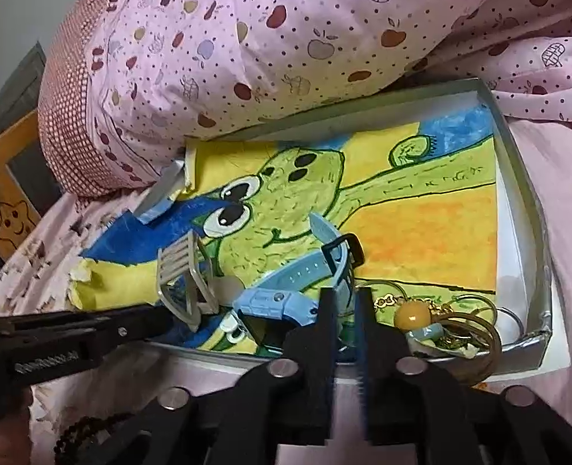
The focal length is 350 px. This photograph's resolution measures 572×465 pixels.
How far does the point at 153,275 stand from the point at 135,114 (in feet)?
0.55

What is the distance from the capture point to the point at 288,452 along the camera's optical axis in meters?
0.14

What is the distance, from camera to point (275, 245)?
10.13 inches

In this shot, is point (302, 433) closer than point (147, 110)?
Yes

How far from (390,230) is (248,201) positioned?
0.487 ft

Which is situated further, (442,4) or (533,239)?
(442,4)

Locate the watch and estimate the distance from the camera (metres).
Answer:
[281, 301], 0.158 metres

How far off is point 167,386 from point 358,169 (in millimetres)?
216

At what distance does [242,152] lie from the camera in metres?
0.38

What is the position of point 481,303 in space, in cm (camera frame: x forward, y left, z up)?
(15.2, -9.4, -3.7)

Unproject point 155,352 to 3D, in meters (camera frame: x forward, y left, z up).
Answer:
(0.228, 0.094, -0.085)

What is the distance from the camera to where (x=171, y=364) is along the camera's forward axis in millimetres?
217

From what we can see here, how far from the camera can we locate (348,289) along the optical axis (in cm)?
18.3

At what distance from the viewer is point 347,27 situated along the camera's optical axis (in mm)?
210

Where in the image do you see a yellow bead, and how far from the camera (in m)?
[412,316], 0.144 m

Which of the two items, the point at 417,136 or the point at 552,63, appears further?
the point at 417,136

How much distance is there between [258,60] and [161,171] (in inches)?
8.52

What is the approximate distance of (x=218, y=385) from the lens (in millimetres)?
189

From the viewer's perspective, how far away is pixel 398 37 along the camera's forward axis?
0.21 m
